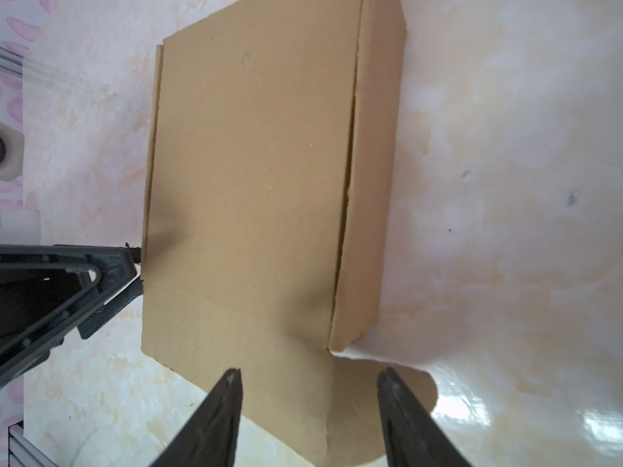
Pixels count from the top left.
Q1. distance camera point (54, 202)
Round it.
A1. roughly 0.42 metres

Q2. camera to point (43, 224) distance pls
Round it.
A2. roughly 0.45 metres

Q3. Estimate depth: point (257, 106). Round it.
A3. roughly 0.13 metres

